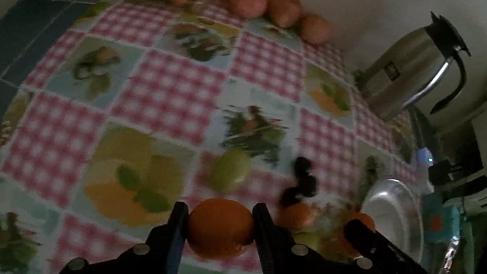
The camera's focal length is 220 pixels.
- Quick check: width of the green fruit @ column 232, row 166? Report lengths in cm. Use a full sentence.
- In reality, the green fruit @ column 232, row 166 is 3.6 centimetres wide.
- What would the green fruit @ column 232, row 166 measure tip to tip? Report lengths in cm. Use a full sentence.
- Physically, the green fruit @ column 232, row 166 is about 5.1 centimetres in length.
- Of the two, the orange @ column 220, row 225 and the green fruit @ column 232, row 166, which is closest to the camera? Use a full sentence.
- In the comparison between the orange @ column 220, row 225 and the green fruit @ column 232, row 166, the closer to the camera is the orange.
